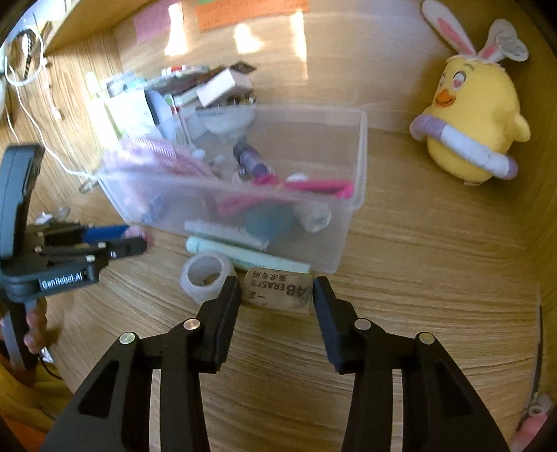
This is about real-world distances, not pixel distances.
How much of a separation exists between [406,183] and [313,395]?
0.233 metres

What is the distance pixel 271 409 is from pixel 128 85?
60.1cm

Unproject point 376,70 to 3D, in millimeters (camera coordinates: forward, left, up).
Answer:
(260, -157, 249)

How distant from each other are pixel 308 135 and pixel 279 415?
0.866 feet

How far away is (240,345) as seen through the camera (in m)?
0.129

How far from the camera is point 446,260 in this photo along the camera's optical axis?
5.90 inches

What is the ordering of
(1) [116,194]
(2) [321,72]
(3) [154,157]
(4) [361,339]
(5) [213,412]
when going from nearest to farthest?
(4) [361,339]
(5) [213,412]
(3) [154,157]
(1) [116,194]
(2) [321,72]

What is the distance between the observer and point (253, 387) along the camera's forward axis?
0.355ft

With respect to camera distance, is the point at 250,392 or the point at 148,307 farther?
the point at 148,307

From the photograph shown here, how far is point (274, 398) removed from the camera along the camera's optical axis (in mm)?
102

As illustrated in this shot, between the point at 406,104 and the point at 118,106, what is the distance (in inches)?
19.45

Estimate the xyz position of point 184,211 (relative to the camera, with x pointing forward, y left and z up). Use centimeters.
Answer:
(16.5, 7.5, 1.2)

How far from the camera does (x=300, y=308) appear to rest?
0.113m

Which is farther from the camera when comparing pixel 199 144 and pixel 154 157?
pixel 199 144

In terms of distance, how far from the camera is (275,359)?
0.121 metres

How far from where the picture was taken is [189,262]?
0.150 m

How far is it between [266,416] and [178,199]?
16.1 centimetres

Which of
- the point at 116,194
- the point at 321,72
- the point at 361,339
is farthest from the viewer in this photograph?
the point at 321,72

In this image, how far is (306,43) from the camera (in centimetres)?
26.4

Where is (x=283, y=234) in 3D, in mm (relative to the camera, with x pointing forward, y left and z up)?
(144, -3, -6)

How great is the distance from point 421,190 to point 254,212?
198 mm

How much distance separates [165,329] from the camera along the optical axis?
13.9 centimetres

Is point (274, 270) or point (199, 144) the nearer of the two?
point (274, 270)
